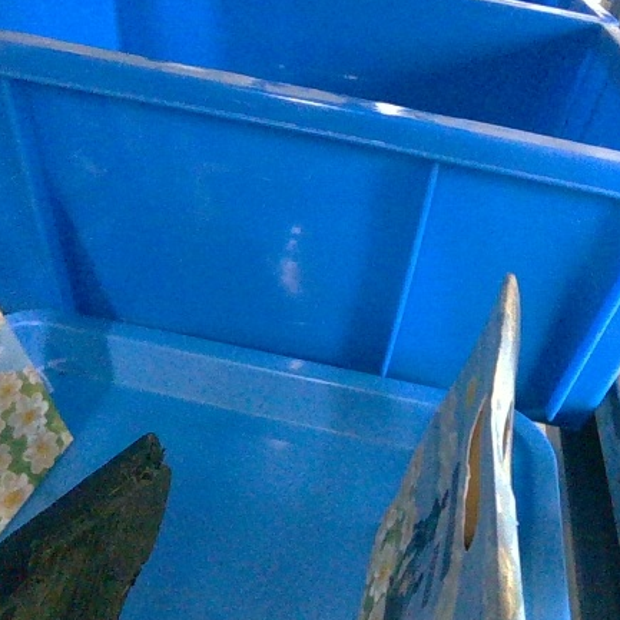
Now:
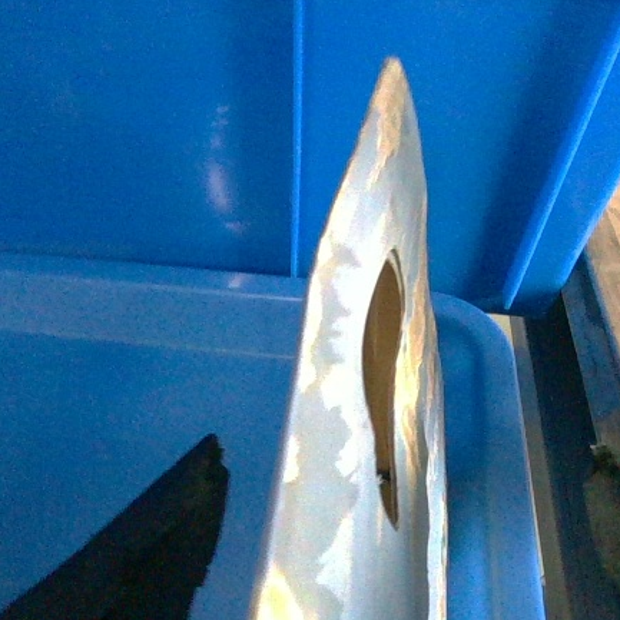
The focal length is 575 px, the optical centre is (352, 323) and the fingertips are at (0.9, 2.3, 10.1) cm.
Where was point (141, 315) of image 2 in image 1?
[248, 390]
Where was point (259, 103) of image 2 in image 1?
[379, 264]
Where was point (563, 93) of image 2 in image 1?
[606, 276]
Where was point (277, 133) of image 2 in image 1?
[387, 284]
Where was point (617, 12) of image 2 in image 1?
out of view
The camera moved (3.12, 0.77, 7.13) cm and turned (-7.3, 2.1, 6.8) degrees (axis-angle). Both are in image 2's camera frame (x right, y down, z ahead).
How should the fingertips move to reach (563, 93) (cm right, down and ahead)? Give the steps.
In image 1: (606, 276)
Lens distortion: small
With the camera's turn undone = (606, 276) rotated by (7.3, -2.1, -6.8) degrees = (575, 174)
Shift in y = 174 - 93 = 81 px
Pixels from centre = 174 - 323 = -149 px
Depth = (focal length * move down - pixels from centre * move ahead) / shift = (575 * 0.77 - (-149) * 7.13) / 81 = (442.75 - (-1062.37)) / 81 = 1505.12 / 81 = 18.6 cm
Right of the camera = (x - centre x) * depth / focal length = (563 - 352) * 18.6 / 575 = 6.8 cm
Down from the camera = (y - centre y) * depth / focal length = (93 - 323) * 18.6 / 575 = -7.4 cm
Offset = (right, down, depth) - fingertips = (6.8, -7.4, 18.6) - (0.9, 2.3, 10.1) = (5.9, -9.7, 8.5) cm
Is that point where the fingertips would close? no
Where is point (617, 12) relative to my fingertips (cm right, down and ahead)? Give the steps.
In image 1: out of view, so can't triangulate
Depth by eye: about 16.9 cm
Right of the camera: about 7.9 cm
Down from the camera: about -9.3 cm
Offset = (right, down, depth) - fingertips = (7.9, -9.3, 16.9) - (0.9, 2.3, 10.1) = (7.0, -11.6, 6.8) cm
Is that point where the fingertips would close? no
